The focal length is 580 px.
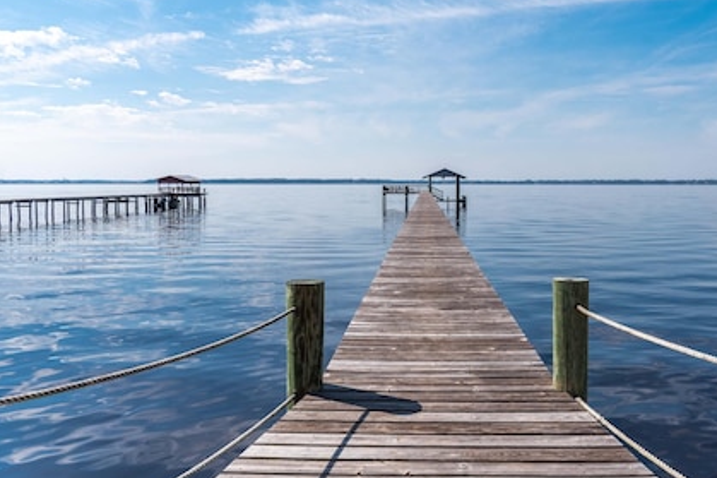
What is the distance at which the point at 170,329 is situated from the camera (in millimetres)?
14076

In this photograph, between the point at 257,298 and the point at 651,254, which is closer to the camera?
the point at 257,298

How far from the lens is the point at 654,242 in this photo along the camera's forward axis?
29922 mm

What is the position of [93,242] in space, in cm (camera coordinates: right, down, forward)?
(-1440, 13, 3403)

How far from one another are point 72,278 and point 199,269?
13.4 ft

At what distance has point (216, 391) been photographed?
1027 centimetres

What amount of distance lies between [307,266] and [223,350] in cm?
1114

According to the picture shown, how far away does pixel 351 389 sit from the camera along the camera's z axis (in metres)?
6.16

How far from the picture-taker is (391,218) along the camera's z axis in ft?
182

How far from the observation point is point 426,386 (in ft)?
20.1

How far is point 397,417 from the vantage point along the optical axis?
533cm

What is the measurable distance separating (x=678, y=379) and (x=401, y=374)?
609cm

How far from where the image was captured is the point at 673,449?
731 centimetres

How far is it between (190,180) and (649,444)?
60857mm

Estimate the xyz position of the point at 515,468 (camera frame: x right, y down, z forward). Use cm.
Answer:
(115, 166, 421)

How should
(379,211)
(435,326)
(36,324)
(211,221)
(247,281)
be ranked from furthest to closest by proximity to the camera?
(379,211) > (211,221) > (247,281) > (36,324) > (435,326)

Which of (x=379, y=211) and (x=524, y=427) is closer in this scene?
(x=524, y=427)

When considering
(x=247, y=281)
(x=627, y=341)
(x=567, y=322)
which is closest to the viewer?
(x=567, y=322)

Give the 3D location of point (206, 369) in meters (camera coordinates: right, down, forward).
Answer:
(-2.82, 2.44, 11.57)

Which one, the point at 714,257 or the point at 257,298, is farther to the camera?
the point at 714,257

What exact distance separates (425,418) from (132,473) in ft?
14.0

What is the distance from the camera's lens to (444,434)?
4902 mm

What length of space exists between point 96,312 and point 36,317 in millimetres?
1295
